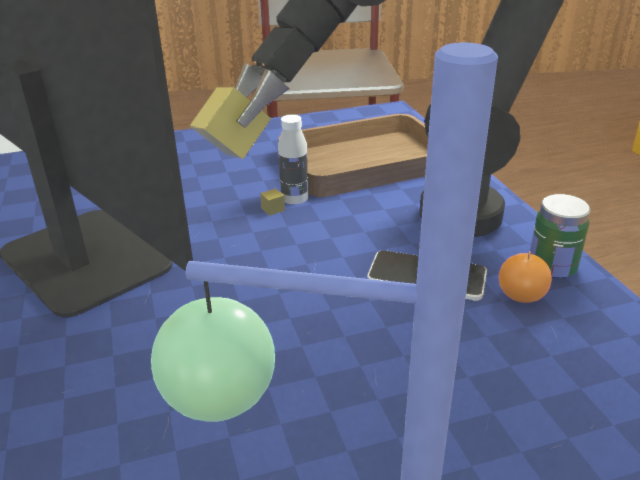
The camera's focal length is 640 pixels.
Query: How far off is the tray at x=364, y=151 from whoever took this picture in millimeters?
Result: The image puts the tray at x=364, y=151 at a depth of 1189 millimetres.
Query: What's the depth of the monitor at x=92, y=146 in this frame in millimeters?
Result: The range from the camera to the monitor at x=92, y=146 is 713 millimetres.
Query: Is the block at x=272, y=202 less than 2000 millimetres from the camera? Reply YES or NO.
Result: YES
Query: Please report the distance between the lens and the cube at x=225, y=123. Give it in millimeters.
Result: The cube at x=225, y=123 is at a depth of 766 millimetres.
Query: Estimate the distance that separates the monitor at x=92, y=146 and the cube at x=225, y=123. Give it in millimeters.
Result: The monitor at x=92, y=146 and the cube at x=225, y=123 sit about 153 millimetres from each other.
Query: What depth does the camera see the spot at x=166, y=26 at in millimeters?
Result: The spot at x=166, y=26 appears at a camera distance of 3132 millimetres.
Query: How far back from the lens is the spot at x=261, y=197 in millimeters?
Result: The spot at x=261, y=197 has a depth from the camera of 1009 millimetres.
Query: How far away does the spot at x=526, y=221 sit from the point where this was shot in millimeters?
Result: The z-distance from the camera to the spot at x=526, y=221 is 977 millimetres.
